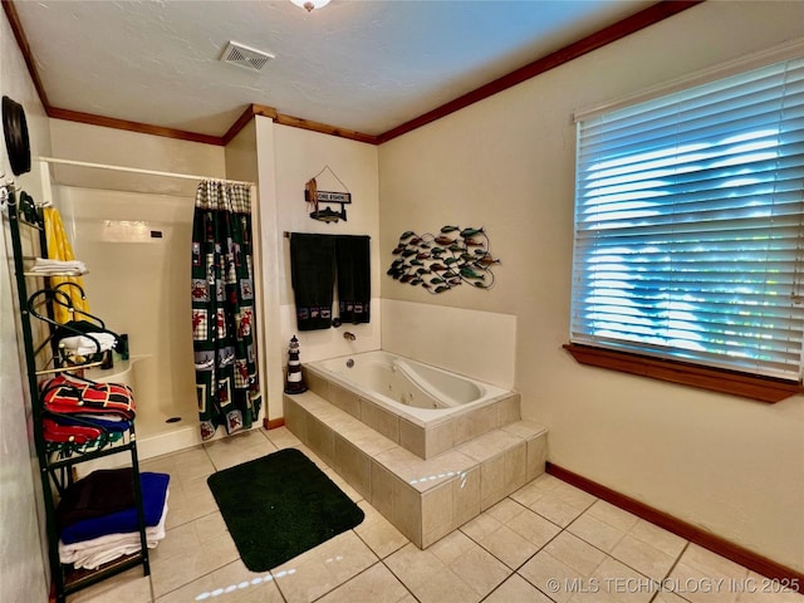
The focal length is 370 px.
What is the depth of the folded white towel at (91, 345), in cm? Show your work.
Edge pixels: (60, 348), (115, 337)
True span ~ 22.8 cm
Apparent span = sqrt((115 - 60)**2 + (348 - 337)**2) = 56 px
Depth = focal length * true span / apparent span = 370 * 22.8 / 56 = 150.6 cm
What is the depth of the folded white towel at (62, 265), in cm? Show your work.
Edge pixels: (32, 267), (87, 270)
True span ~ 22.6 cm
Apparent span = sqrt((87 - 32)**2 + (270 - 267)**2) = 55 px
Depth = focal length * true span / apparent span = 370 * 22.6 / 55 = 152.0 cm
